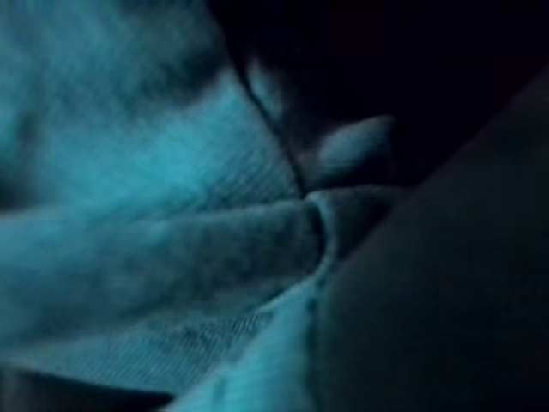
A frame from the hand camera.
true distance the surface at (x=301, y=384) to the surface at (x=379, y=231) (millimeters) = 29
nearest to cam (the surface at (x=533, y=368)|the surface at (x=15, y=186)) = surface at (x=533, y=368)
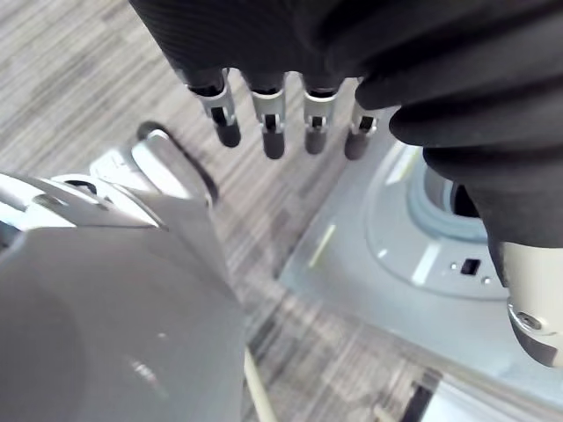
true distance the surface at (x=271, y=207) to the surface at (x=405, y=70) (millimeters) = 572
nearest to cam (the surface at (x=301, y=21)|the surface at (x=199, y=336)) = surface at (x=301, y=21)
